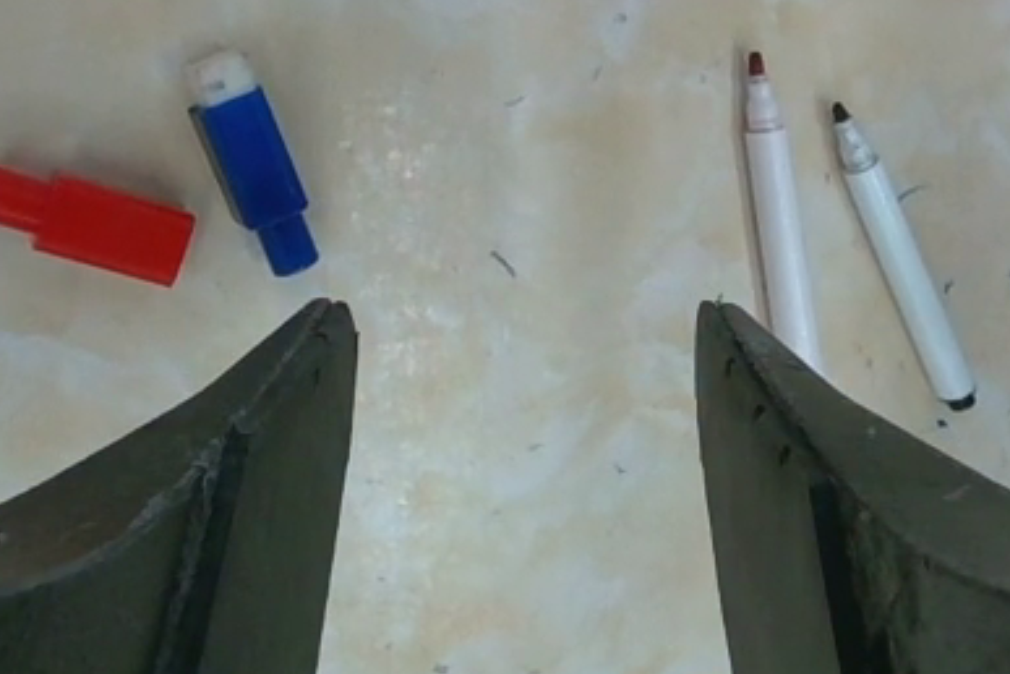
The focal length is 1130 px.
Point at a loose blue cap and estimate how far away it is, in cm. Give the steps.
Location: (254, 163)
Endpoints: (209, 59), (296, 271)
Size in the image = √((296 - 209)² + (271 - 59)²) = 229 px
Real size ≈ 4.0 cm
Depth = focal length × real size / size in the image = 1130 × 4.0 / 229 = 19.7 cm
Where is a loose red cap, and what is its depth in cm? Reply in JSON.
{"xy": [82, 225], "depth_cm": 18.5}
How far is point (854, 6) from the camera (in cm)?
26.1
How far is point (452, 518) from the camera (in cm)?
23.0
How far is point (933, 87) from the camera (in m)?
0.274
